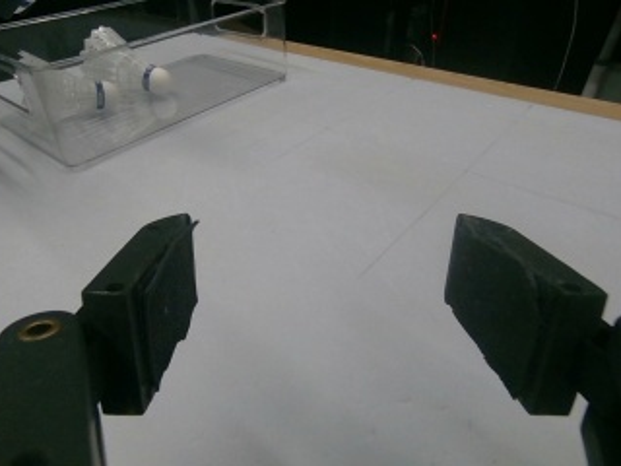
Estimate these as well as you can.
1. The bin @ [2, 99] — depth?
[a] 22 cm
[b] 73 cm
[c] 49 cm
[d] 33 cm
d
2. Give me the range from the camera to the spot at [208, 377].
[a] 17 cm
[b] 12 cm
a
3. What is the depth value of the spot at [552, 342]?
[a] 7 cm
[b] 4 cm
a
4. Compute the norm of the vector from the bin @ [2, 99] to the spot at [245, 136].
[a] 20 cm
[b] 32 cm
a
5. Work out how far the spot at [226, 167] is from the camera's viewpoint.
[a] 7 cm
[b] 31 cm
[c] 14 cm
b
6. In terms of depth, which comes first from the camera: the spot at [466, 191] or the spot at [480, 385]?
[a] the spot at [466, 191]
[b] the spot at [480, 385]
b
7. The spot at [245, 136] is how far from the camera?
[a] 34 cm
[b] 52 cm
a
